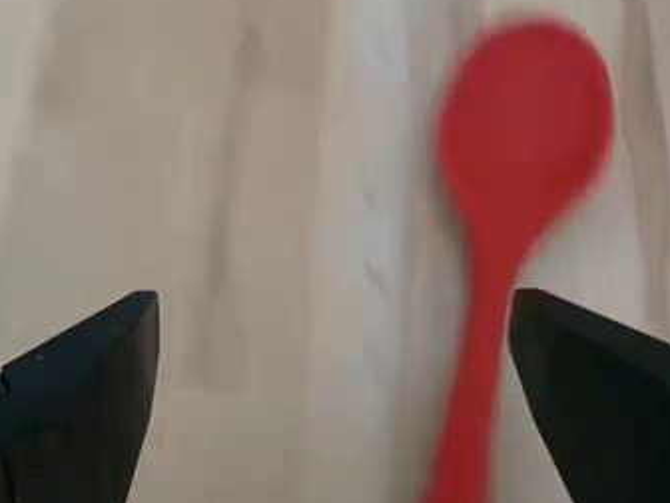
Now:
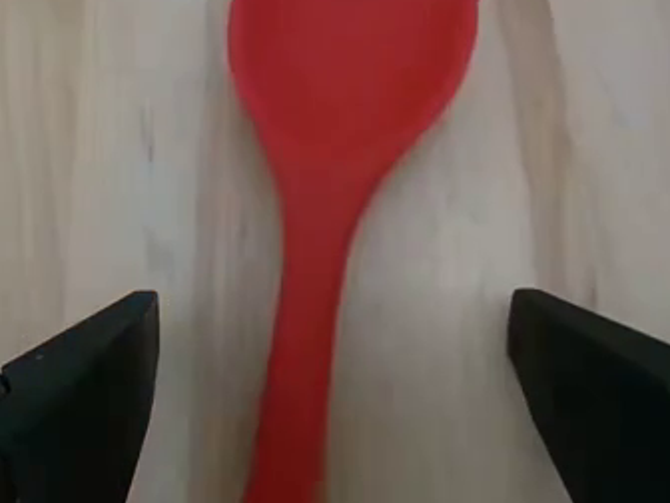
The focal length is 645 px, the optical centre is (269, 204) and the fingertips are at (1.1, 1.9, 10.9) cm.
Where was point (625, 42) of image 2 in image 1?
out of view
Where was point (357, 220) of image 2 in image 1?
[525, 269]
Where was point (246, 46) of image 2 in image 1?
[446, 141]
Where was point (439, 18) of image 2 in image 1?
[584, 124]
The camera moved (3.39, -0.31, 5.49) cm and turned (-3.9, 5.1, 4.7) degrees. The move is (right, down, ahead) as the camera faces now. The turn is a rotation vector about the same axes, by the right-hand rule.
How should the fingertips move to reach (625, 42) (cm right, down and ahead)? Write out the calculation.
Same point in image 1: out of view, so can't triangulate
Depth by eye ≈ 12.2 cm
Right of the camera = (x - centre x) × depth / focal length = (625 - 269) × 12.2 / 645 = 6.7 cm
Down from the camera = (y - centre y) × depth / focal length = (42 - 204) × 12.2 / 645 = -3.1 cm
Offset = (right, down, depth) - fingertips = (6.7, -3.1, 12.2) - (1.1, 1.9, 10.9) = (5.6, -5.0, 1.3) cm
Would closing now pinch that exact spot? no
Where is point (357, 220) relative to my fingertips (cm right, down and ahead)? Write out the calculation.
Same point in image 1: (525, 269)
Lens distortion: small
With the camera's turn undone = (525, 269) rotated by (3.9, -5.1, -4.7) degrees = (462, 205)
Parallax in x = 462 - 357 = 105 px
Pixels from centre = 462 - 269 = 193 px
Depth = (focal length × move right - pixels from centre × move ahead) / parallax = (645 × 3.39 - 193 × 5.49) / 105 = (2186.55 - 1059.57) / 105 = 1126.98 / 105 = 10.7 cm
Right of the camera = (x - centre x) × depth / focal length = (357 - 269) × 10.7 / 645 = 1.5 cm
Down from the camera = (y - centre y) × depth / focal length = (220 - 204) × 10.7 / 645 = 0.3 cm
Offset = (right, down, depth) - fingertips = (1.5, 0.3, 10.7) - (1.1, 1.9, 10.9) = (0.4, -1.6, -0.2) cm
Would closing now pinch that exact spot? maybe
